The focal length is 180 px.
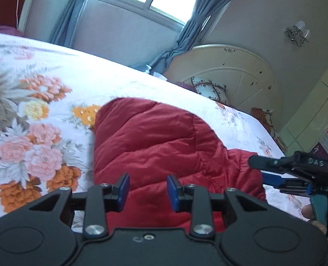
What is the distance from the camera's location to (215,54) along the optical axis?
1.534m

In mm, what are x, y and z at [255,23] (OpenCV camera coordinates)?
(911, -1064, 1394)

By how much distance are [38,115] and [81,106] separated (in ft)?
0.336

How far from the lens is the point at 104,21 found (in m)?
1.216

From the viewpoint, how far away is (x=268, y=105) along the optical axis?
206.9 centimetres

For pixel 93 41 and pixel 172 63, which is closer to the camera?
pixel 93 41

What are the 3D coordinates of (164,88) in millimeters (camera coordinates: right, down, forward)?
(3, -170, 688)

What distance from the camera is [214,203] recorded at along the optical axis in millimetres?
95

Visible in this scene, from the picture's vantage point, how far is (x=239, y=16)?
4.415 ft

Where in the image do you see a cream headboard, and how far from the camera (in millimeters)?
[232, 70], 1670 millimeters

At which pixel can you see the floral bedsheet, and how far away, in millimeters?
[18,119], 254 millimeters

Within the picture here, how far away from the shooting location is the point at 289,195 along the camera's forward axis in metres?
0.560

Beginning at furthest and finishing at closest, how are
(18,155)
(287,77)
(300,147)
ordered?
1. (300,147)
2. (287,77)
3. (18,155)

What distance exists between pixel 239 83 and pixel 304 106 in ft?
4.651

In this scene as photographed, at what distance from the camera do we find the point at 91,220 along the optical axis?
0.064 meters

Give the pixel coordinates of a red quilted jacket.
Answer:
(154, 139)

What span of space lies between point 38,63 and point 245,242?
0.572 meters

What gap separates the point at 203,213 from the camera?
74 mm

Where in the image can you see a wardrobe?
[326,105]

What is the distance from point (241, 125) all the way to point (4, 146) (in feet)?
2.857

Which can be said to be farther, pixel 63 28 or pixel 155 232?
pixel 63 28
